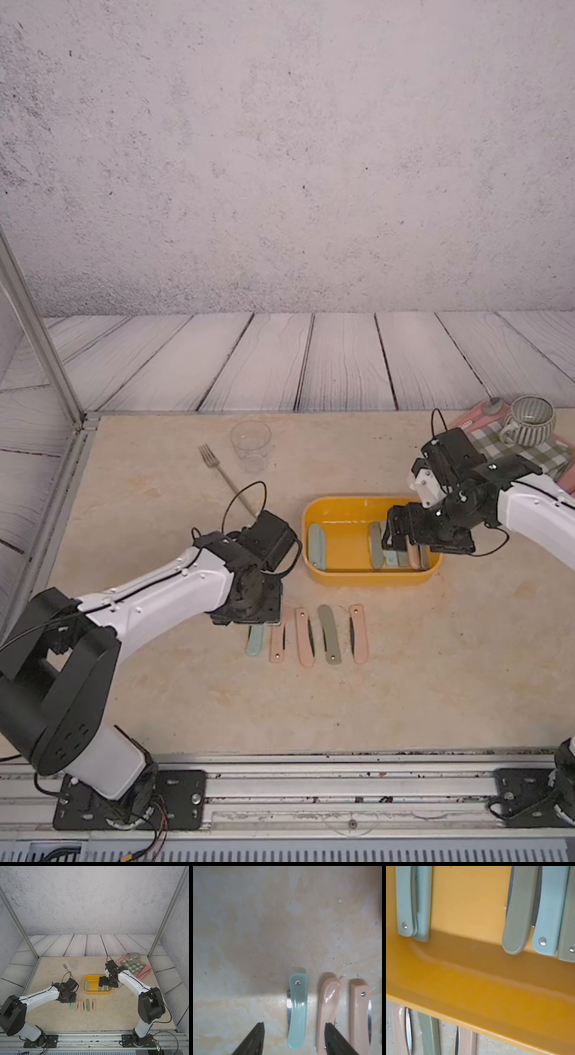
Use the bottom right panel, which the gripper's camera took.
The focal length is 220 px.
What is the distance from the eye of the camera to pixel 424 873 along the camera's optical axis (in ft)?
0.68

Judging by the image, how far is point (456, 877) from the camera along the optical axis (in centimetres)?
20.9

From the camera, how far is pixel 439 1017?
0.581ft

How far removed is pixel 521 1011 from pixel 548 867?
10.9cm

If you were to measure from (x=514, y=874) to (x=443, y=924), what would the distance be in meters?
0.09

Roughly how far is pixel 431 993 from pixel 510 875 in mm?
115

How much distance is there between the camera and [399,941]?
0.761 ft

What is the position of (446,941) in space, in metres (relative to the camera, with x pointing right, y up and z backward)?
(-0.034, 0.020, -0.234)

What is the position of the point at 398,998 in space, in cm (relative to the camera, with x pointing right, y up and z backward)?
(-6.5, -2.8, -19.4)

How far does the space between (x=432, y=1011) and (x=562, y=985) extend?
0.11 m

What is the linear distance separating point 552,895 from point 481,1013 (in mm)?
103

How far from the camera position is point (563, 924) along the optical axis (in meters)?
0.16

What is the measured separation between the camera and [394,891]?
0.724 ft

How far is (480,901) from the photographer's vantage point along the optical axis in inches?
8.07

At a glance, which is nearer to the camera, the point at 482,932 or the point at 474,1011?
the point at 474,1011

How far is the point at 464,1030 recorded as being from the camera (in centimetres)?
25.4

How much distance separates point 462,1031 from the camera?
10.05 inches

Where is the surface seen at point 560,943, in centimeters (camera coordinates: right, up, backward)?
(6.6, 1.3, -16.9)

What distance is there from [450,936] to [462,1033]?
0.10 meters
